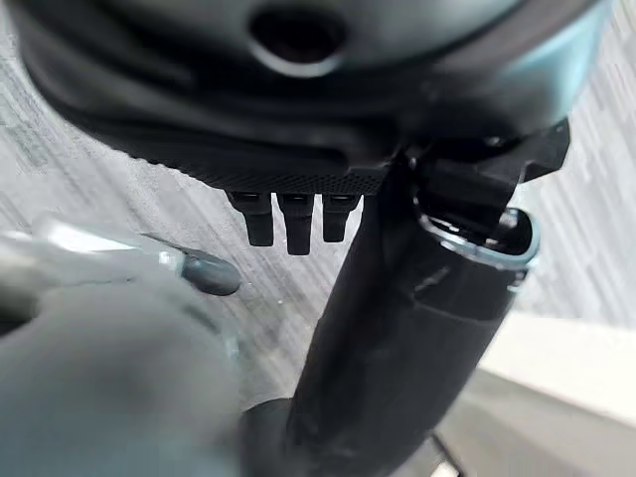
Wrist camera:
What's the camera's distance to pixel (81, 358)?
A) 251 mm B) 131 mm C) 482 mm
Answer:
B
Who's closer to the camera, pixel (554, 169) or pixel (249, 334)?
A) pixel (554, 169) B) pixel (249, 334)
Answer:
A
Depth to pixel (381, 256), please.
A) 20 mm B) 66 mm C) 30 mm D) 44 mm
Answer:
B
